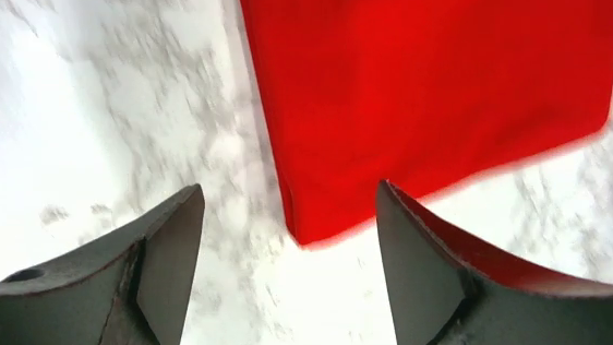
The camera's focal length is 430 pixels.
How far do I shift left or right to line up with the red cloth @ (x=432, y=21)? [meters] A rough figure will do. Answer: right: 0.08 m
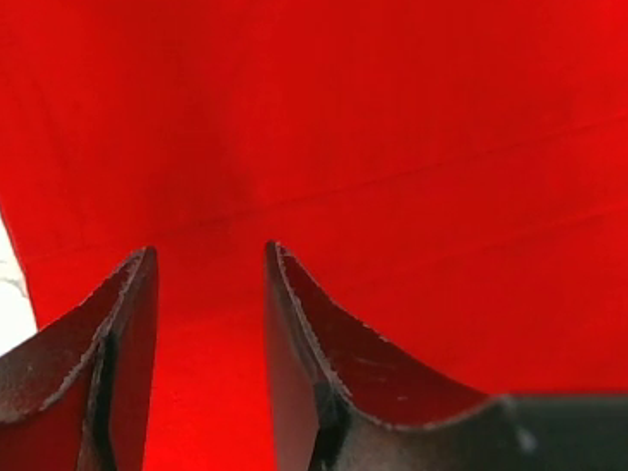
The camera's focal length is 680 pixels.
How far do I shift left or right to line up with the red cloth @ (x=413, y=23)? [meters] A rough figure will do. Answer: right: 0.05 m
